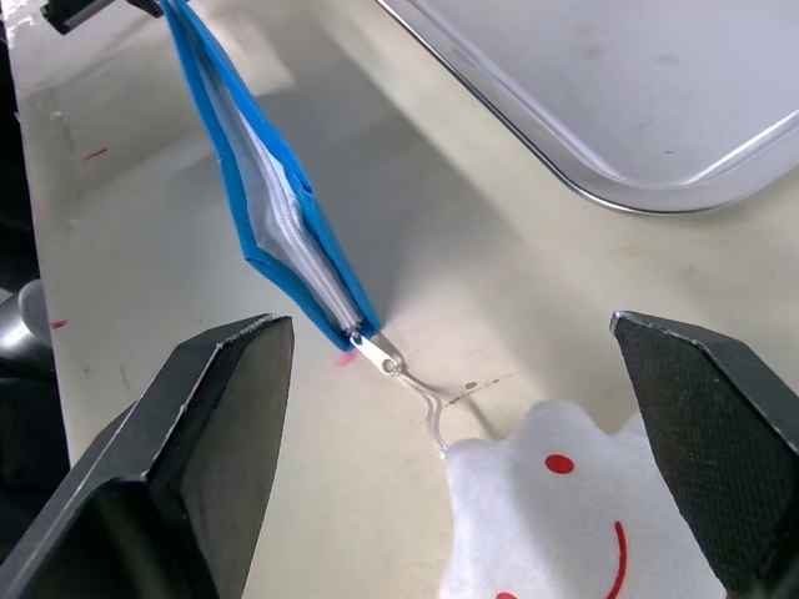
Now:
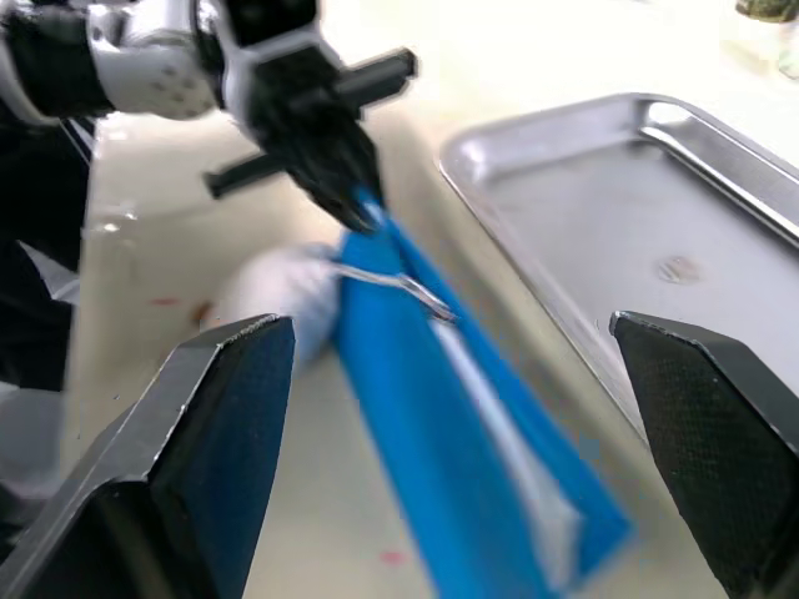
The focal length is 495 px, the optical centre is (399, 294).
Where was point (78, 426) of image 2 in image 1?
[49, 270]
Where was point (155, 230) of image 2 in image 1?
[76, 98]
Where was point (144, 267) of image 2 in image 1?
[74, 133]
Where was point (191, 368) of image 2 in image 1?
on the gripper
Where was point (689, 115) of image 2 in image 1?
out of view
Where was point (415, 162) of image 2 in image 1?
out of view
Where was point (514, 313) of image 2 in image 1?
[408, 71]
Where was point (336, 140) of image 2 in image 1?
out of view
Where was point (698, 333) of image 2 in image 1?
on the gripper
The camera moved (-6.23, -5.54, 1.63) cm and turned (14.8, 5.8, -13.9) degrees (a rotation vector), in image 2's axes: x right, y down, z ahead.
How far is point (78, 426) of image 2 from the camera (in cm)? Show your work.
Same point in image 1: (49, 270)
Lens distortion: small
Without the rotation = (49, 270) rotated by (-14.8, -5.8, 13.9) degrees = (-29, 304)
Disparity in y = 304 - 426 = -122 px
Pixels from centre = 304 - 294 = 10 px
Depth = (focal length * move down - pixels from centre * move ahead) / disparity = (495 * (-5.54) - 10 * 1.63) / (-122) = (-2742.3 - 16.3) / (-122) = -2758.6 / (-122) = 22.6 cm
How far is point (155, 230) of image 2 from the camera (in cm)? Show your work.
Same point in image 1: (76, 98)
Lens distortion: small
Without the rotation = (76, 98) rotated by (-14.8, -5.8, 13.9) degrees = (74, 152)
Disparity in x = 74 - 155 = -81 px
Pixels from centre = 74 - 399 = -325 px
Depth = (focal length * move right - pixels from centre * move ahead) / disparity = (495 * (-6.23) - (-325) * 1.63) / (-81) = (-3083.85 - (-529.75)) / (-81) = -2554.1 / (-81) = 31.5 cm
